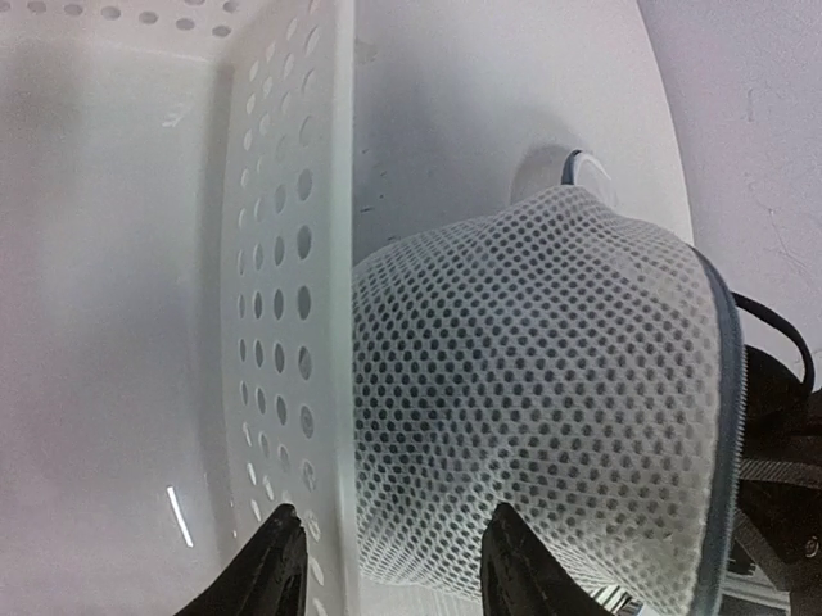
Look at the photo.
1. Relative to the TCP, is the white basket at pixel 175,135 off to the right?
No
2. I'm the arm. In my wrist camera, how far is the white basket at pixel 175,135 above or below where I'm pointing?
Up: 83 mm
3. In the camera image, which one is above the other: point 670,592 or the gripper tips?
The gripper tips
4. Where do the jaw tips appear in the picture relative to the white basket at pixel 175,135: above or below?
Below
